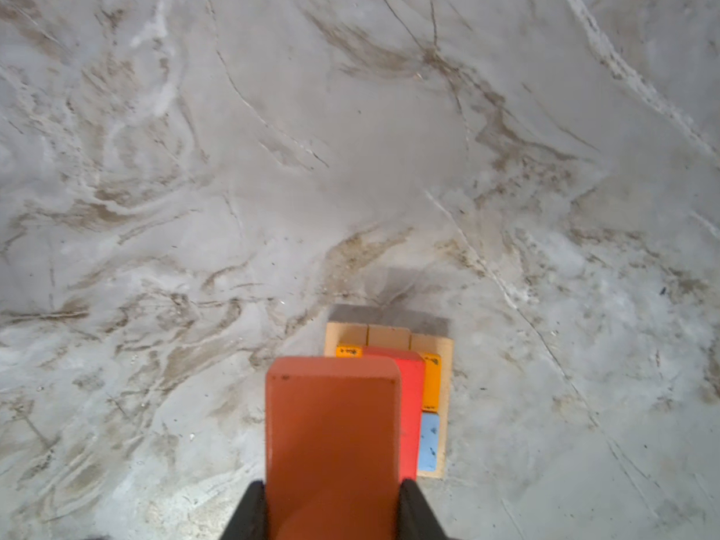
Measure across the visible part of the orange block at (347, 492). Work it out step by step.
True size ≈ 2.8 cm
Edges: (265, 492), (397, 493)
Size in pixels = sqrt((397 - 265)^2 + (493 - 492)^2) = 132 px
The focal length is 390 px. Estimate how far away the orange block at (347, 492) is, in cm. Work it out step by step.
Depth = focal length * true size / size in pixels = 390 * 2.8 / 132 = 8.3 cm
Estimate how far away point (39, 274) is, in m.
0.255
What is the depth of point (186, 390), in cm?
24.7
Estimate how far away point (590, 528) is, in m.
0.233
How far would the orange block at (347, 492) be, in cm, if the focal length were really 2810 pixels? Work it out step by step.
Depth = focal length * true size / size in pixels = 2810 * 2.8 / 132 = 59.6 cm
